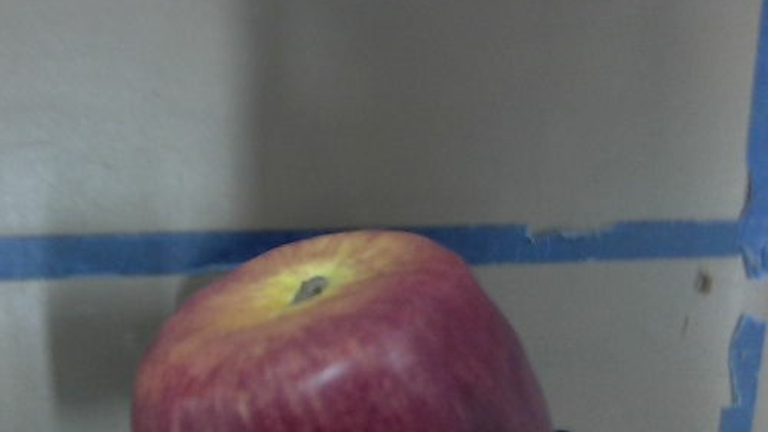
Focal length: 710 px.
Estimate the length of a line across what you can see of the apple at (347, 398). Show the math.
True span ≈ 7.9 cm
Opposite edges: (133, 398), (542, 398)
Span in the image = 542 - 133 = 409 px
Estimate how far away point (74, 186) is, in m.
0.156
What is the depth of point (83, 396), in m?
0.165
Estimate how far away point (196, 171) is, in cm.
15.9
